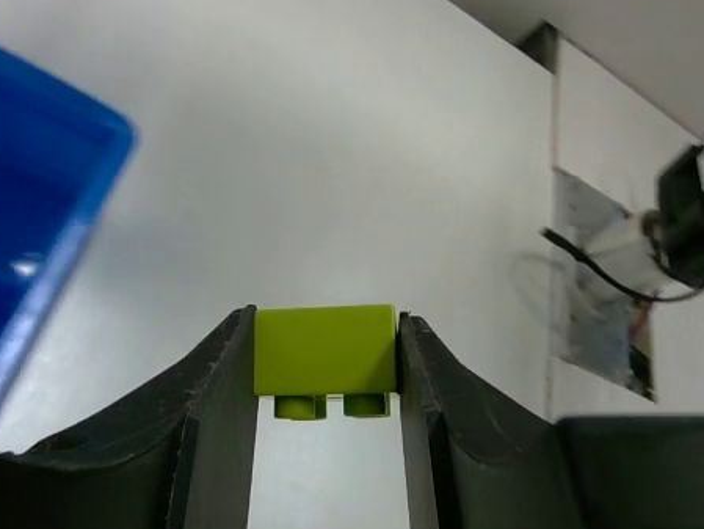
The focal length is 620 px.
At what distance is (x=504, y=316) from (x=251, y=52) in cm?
28.9

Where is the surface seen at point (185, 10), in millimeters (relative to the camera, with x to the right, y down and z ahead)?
(-123, -187, 448)

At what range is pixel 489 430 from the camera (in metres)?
0.078

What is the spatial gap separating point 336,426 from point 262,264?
11.4 centimetres

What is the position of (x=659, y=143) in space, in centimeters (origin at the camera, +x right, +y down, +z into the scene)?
(37.3, -14.7, 73.6)

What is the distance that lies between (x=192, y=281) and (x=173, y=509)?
1.020 feet

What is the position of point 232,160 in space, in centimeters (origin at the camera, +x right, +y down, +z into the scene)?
(-8.2, -7.1, 42.3)

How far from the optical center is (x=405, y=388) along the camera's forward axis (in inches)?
4.82

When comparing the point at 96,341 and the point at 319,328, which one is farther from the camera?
the point at 96,341

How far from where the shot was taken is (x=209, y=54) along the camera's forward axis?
0.445 metres

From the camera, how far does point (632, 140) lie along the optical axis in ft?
2.317

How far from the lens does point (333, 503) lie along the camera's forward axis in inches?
14.73

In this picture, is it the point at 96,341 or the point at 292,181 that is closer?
the point at 96,341

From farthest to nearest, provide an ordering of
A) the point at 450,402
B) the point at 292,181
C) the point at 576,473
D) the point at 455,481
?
the point at 292,181 > the point at 450,402 > the point at 455,481 > the point at 576,473

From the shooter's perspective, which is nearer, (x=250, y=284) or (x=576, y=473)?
(x=576, y=473)

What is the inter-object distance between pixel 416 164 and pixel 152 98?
0.217 metres

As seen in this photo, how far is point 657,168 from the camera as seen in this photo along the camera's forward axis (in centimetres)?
71.1

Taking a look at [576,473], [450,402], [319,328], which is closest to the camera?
[576,473]

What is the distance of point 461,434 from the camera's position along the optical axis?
0.250 ft

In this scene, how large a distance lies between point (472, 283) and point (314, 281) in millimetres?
146

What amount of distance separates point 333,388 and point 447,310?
34.9 cm

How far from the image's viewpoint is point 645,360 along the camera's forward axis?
1.890 ft

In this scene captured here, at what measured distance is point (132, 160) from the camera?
385 mm
